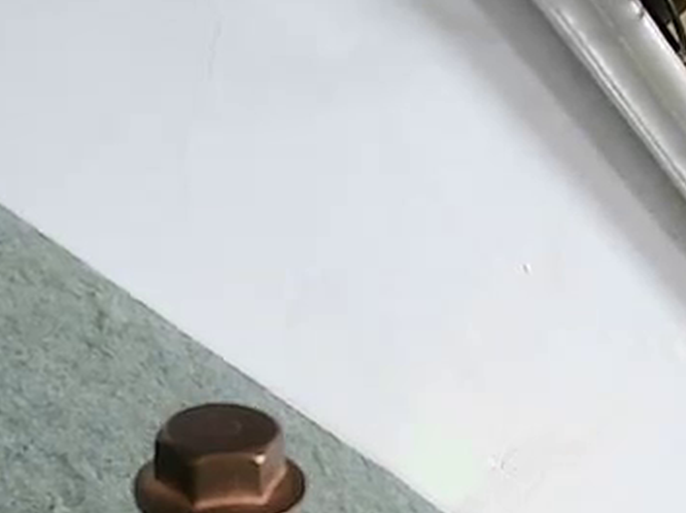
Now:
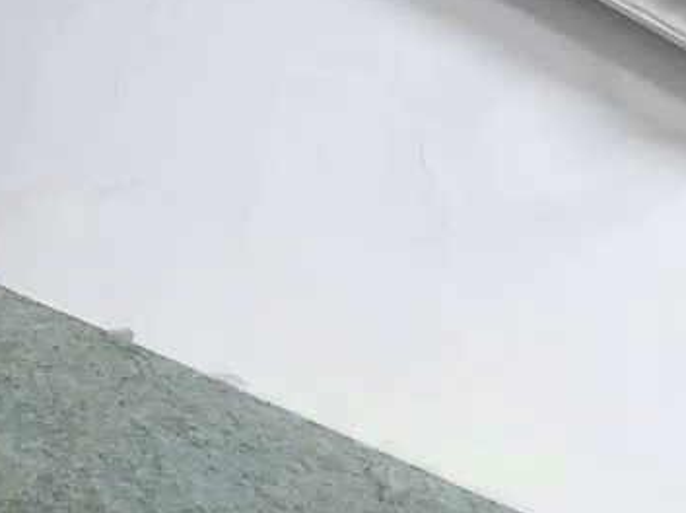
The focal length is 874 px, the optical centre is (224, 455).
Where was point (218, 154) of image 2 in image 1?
out of view
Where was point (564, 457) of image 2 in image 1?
[282, 320]
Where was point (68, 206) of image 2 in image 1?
out of view
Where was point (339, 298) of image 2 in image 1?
[89, 100]
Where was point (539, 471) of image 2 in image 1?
[258, 329]
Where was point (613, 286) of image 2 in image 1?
[358, 157]
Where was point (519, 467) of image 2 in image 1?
[241, 322]
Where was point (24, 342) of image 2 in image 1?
out of view
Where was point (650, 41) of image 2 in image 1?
out of view
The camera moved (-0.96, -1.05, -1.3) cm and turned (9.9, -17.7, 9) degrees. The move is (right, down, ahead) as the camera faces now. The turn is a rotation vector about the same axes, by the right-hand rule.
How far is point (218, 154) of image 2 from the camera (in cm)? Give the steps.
In image 1: out of view, so can't triangulate
Estimated depth ≈ 41.6 cm
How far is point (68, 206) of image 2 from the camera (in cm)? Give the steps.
In image 1: out of view, so can't triangulate
Estimated depth ≈ 43.3 cm
